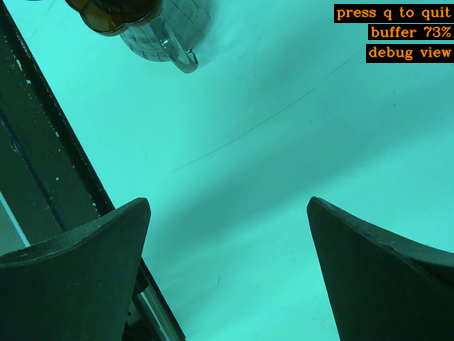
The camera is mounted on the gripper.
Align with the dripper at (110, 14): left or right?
left
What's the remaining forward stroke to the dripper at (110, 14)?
13.5 cm
